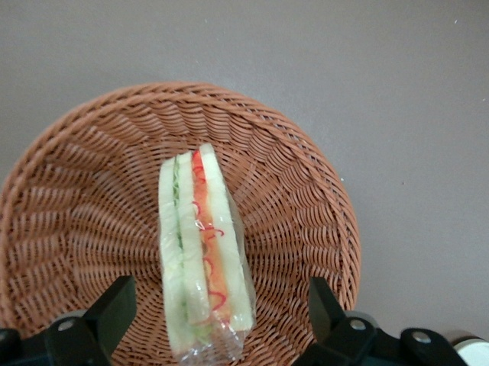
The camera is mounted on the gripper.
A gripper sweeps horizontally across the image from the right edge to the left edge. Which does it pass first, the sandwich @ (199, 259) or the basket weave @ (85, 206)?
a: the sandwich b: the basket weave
a
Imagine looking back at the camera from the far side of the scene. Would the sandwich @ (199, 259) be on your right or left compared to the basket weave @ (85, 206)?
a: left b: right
a
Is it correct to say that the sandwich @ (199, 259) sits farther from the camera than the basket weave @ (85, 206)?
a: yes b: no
b
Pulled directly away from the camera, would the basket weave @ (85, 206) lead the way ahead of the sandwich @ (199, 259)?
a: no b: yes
b
